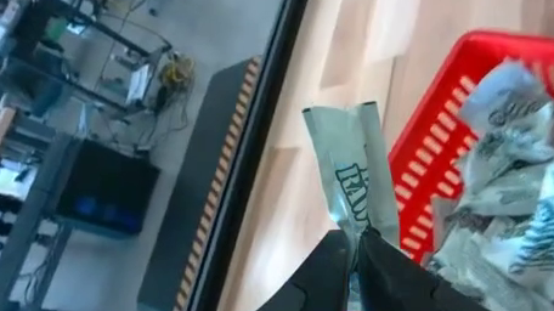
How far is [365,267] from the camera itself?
0.085 m

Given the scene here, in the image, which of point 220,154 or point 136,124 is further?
point 136,124

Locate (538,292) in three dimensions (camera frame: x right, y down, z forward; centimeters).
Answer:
(10.0, 5.2, 13.7)

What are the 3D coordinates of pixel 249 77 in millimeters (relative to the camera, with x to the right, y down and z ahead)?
(-144, -428, 2227)

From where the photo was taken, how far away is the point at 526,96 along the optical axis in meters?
0.168

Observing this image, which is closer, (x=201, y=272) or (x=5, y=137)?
(x=201, y=272)

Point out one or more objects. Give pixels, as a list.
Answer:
- red mesh basket (478, 61)

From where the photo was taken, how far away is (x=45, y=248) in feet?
9.115

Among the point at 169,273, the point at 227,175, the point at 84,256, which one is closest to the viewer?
the point at 227,175

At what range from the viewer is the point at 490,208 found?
162mm

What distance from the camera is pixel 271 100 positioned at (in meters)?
0.379

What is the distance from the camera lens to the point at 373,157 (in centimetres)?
11.3

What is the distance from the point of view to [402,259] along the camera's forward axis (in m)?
0.082

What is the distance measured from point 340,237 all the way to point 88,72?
4.067 metres

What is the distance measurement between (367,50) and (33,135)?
9.883 ft

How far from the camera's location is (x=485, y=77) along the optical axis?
173 millimetres

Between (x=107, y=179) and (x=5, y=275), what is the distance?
2.644 ft

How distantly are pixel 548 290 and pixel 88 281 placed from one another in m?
3.047
